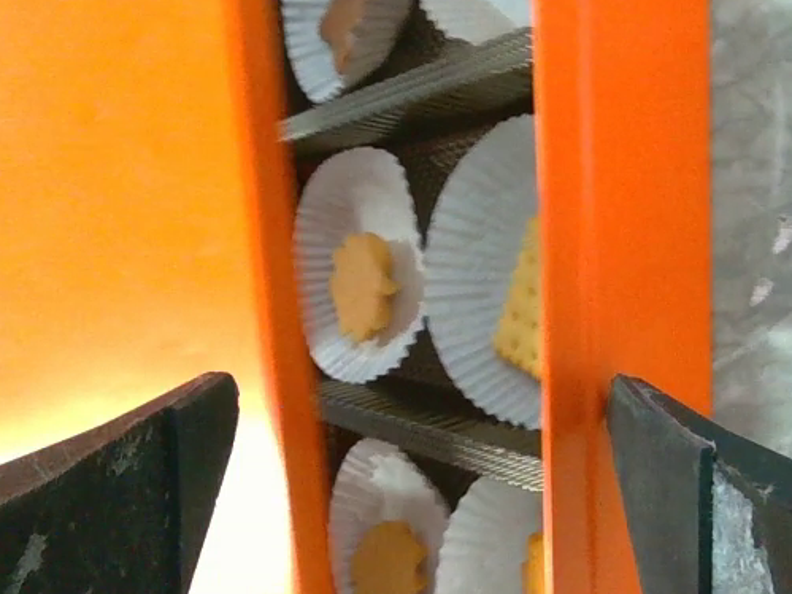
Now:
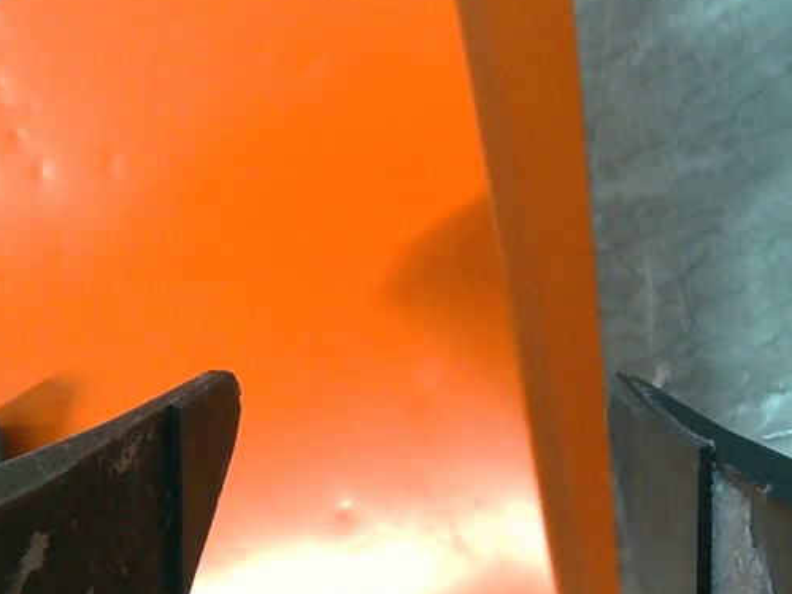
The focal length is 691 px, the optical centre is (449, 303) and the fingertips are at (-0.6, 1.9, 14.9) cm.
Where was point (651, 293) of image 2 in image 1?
[781, 131]
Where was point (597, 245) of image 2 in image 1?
[714, 79]
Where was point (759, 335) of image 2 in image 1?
out of view
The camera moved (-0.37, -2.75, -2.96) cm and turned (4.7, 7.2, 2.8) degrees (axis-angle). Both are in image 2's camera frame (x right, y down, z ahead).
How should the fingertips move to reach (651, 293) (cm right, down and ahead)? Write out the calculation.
In image 1: (781, 131)
Lens distortion: small
With the camera's turn undone = (781, 131) rotated by (-4.7, -7.2, -2.8) degrees = (668, 184)
Disparity in y = 184 − 293 = -109 px
Pixels from centre = 184 − 303 = -119 px
Depth = (focal length × move down − pixels from centre × move ahead) ÷ disparity = (691 × (-2.75) − (-119) × (-2.96)) ÷ (-109) = (-1900.25 − 352.24) ÷ (-109) = -2252.49 ÷ (-109) = 20.7 cm
Right of the camera = (x − centre x) × depth ÷ focal length = (651 − 449) × 20.7 ÷ 691 = 6.1 cm
Down from the camera = (y − centre y) × depth ÷ focal length = (293 − 303) × 20.7 ÷ 691 = -0.3 cm
From the fingertips = (right, down, depth) − fingertips = (6.1, -0.3, 20.7) − (-0.6, 1.9, 14.9) = (6.7, -2.2, 5.8) cm
If I closed now, would that point be between the fingertips? no
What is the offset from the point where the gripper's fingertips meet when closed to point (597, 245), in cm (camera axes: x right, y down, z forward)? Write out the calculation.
In image 1: (714, 79)
Lens distortion: small
With the camera's turn undone = (714, 79) rotated by (-4.7, -7.2, -2.8) degrees = (605, 137)
Disparity in y = 137 − 245 = -108 px
Pixels from centre = 137 − 303 = -166 px
Depth = (focal length × move down − pixels from centre × move ahead) ÷ disparity = (691 × (-2.75) − (-166) × (-2.96)) ÷ (-108) = (-1900.25 − 491.36) ÷ (-108) = -2391.61 ÷ (-108) = 22.1 cm
Right of the camera = (x − centre x) × depth ÷ focal length = (597 − 449) × 22.1 ÷ 691 = 4.7 cm
Down from the camera = (y − centre y) × depth ÷ focal length = (245 − 303) × 22.1 ÷ 691 = -1.9 cm
From the fingertips = (right, down, depth) − fingertips = (4.7, -1.9, 22.1) − (-0.6, 1.9, 14.9) = (5.3, -3.8, 7.2) cm
If I closed now, would that point be between the fingertips? no
